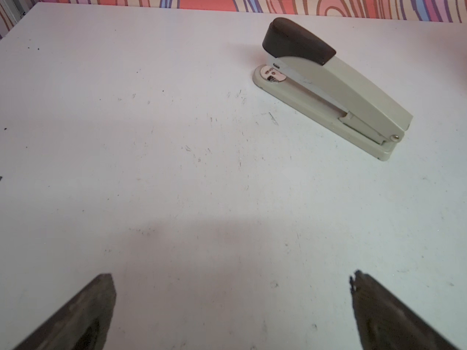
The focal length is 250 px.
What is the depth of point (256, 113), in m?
0.237
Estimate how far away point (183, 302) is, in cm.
14.2
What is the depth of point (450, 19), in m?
0.416
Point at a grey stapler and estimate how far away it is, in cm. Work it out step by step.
Pixel: (304, 76)
Endpoints: (262, 46), (404, 133)
Size in pixels = √((404 - 262)² + (133 - 46)²) = 167 px
Physical size ≈ 13.8 cm
Depth = focal length · physical size / size in pixels = 250 · 13.8 / 167 = 20.7 cm
